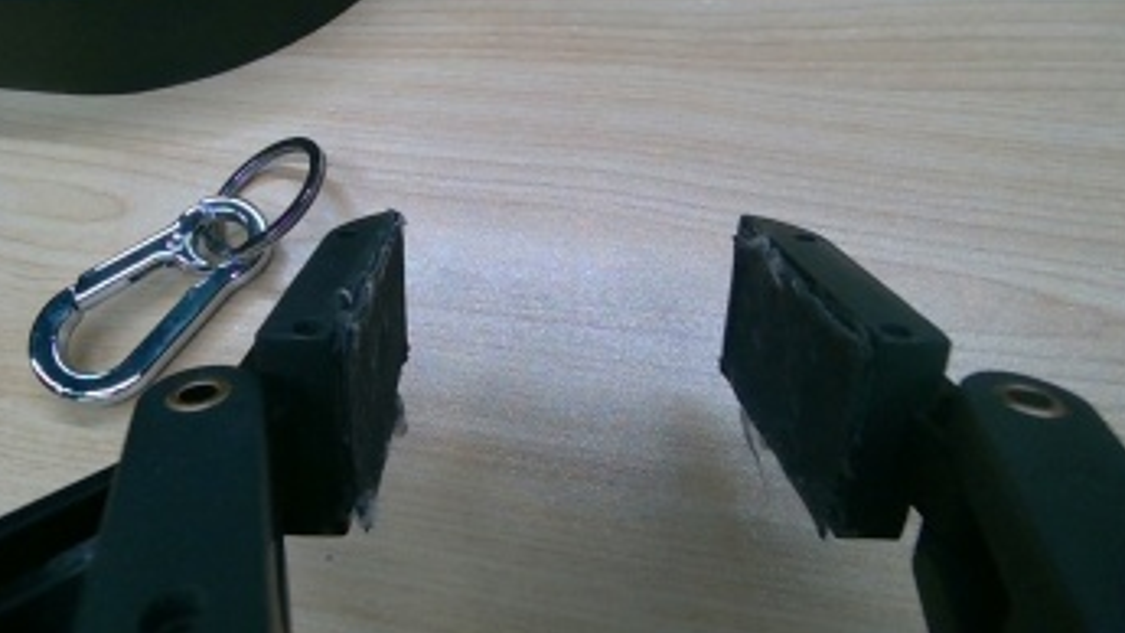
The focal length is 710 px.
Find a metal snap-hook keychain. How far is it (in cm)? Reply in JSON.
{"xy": [187, 249], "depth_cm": 13.8}
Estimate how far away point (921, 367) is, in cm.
6.9
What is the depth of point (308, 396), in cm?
7.1
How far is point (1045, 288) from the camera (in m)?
0.125
